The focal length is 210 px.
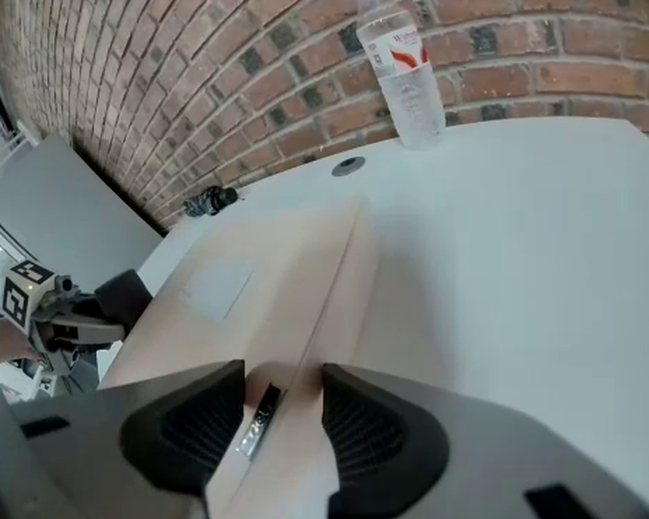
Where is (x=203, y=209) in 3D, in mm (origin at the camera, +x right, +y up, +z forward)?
(-343, 148, 532)

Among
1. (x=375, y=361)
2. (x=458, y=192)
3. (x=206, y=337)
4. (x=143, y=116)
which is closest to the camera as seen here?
(x=206, y=337)

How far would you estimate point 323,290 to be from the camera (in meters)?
0.115

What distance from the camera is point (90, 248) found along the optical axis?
60.9 centimetres

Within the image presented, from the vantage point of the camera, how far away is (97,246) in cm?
63.8

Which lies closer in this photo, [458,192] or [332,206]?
[332,206]

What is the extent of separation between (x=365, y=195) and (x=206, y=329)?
23.6 cm

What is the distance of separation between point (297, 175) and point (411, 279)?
333 mm

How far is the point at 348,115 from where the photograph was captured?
0.343 m

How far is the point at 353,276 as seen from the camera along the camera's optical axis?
0.130 m

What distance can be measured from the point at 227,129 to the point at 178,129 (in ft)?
0.582

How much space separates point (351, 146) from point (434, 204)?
25.1cm

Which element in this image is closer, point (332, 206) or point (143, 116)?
point (332, 206)

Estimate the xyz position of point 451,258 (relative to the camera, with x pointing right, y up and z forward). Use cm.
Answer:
(10.4, 0.1, 16.6)

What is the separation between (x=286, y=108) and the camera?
35.6 centimetres

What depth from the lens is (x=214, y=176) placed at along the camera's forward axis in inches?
22.18

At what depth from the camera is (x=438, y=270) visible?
165 millimetres

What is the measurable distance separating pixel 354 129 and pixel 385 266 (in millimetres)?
300

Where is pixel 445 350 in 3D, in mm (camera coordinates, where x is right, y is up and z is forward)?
(81, -58, 128)

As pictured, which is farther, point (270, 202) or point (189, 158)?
point (189, 158)

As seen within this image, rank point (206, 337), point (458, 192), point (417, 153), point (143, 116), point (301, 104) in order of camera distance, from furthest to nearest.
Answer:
point (143, 116) > point (301, 104) > point (417, 153) > point (458, 192) > point (206, 337)

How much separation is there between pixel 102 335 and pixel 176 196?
2.396ft

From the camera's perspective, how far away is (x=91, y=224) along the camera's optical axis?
0.615 metres
